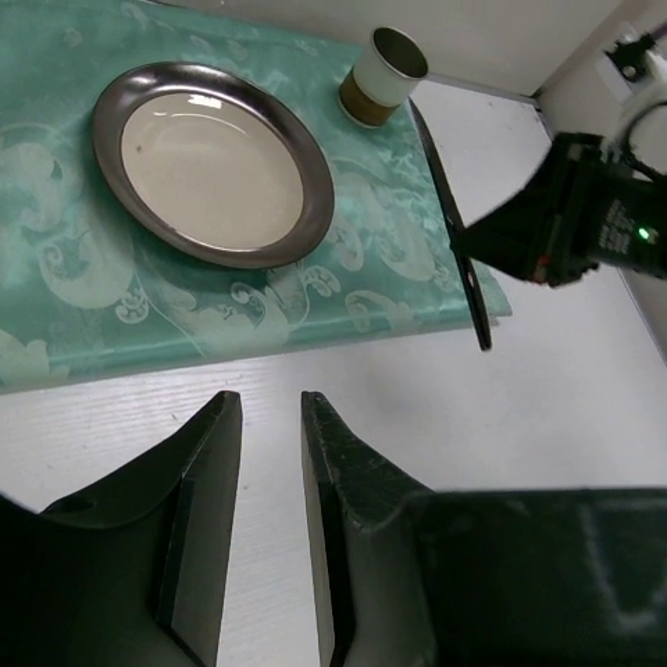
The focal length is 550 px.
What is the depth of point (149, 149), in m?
0.470
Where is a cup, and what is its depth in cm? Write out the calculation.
Location: (391, 68)
Edges: (349, 114), (410, 39)
Size in pixels = √((410 - 349)² + (114 - 39)²) = 97 px
True size ≈ 10.4 cm
Distance = focal length · true size / size in pixels = 550 · 10.4 / 97 = 59.0 cm
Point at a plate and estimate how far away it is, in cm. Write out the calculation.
Location: (209, 160)
Edges: (96, 107), (330, 224)
Size in pixels = √((330 - 96)² + (224 - 107)²) = 262 px
True size ≈ 22.1 cm
Distance = focal length · true size / size in pixels = 550 · 22.1 / 262 = 46.4 cm
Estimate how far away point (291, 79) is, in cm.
59.7
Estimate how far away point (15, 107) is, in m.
0.432
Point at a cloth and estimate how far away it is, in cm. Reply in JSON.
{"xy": [27, 281], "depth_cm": 38.3}
